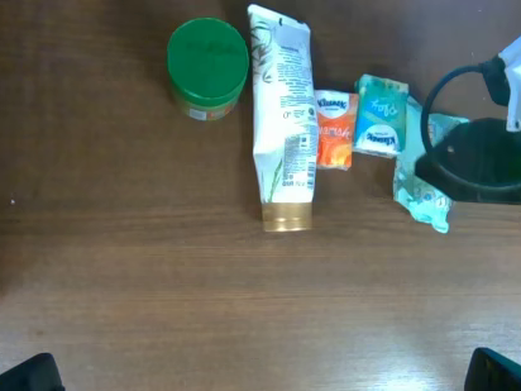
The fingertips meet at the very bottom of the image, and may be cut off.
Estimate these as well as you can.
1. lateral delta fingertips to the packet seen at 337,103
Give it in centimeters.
right 6.9 centimeters
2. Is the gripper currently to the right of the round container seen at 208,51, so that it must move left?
yes
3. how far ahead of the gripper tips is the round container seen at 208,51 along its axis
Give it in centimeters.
approximately 28.6 centimeters
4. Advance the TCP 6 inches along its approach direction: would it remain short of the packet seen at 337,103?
yes
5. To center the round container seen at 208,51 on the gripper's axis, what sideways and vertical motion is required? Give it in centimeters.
left 4.7 centimeters and up 5.6 centimeters
